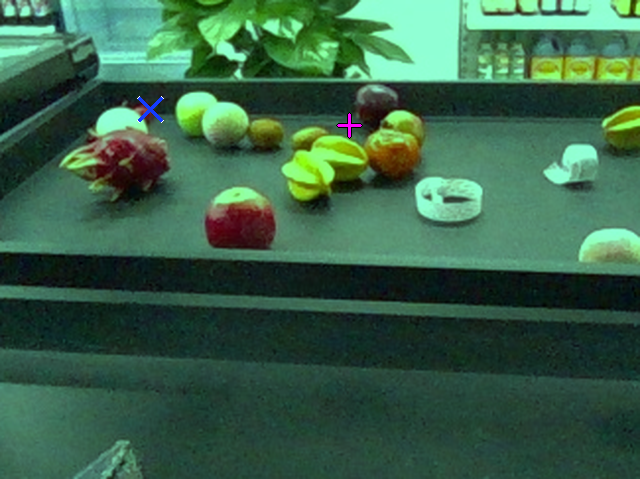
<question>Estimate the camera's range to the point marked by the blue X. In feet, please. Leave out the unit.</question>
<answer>5.3</answer>
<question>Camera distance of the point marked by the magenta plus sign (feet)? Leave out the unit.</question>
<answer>4.9</answer>
